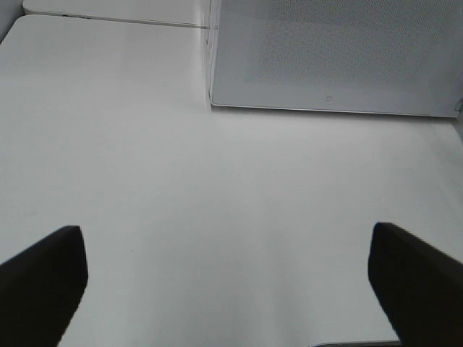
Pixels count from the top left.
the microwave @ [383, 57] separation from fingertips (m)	0.413
